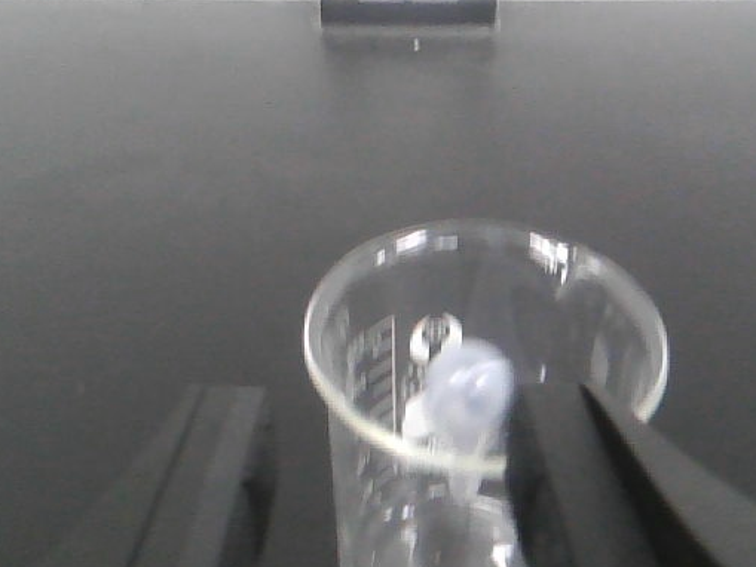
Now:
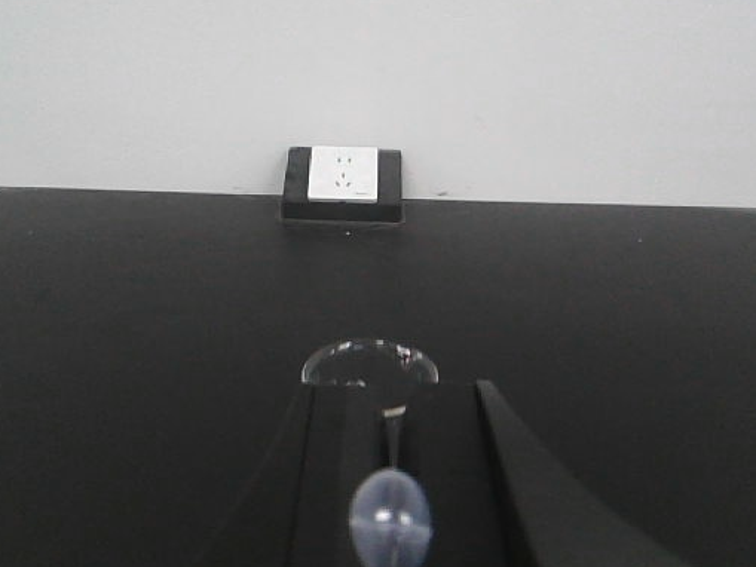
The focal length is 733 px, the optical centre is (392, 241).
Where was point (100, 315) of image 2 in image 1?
[33, 169]
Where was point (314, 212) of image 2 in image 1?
[366, 16]
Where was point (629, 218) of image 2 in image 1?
out of view
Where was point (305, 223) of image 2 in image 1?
[353, 33]
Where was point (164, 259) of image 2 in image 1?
[145, 85]
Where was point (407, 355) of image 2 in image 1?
[563, 264]
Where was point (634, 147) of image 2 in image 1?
out of view
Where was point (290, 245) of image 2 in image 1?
[331, 64]
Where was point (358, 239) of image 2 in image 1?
[432, 54]
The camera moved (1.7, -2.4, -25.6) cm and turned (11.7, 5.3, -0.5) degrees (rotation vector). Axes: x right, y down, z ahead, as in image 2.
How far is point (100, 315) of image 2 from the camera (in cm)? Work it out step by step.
In image 1: (33, 169)
Lens distortion: small
Corrected for the turn = (33, 169) rotated by (-11.7, -5.3, 0.5) degrees = (-56, 316)
Disparity in x = -56 − 100 = -156 px
Pixels from centre = -56 − 392 = -448 px
Depth = (focal length × move right − pixels from centre × move ahead) / disparity = (733 × 1.7 − (-448) × (-25.6)) / (-156) = (1246.1 − 11468.8) / (-156) = -10222.7 / (-156) = 65.5 cm
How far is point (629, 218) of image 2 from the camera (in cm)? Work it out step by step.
In image 1: out of view, so can't triangulate
Estimated depth ≈ 92.6 cm
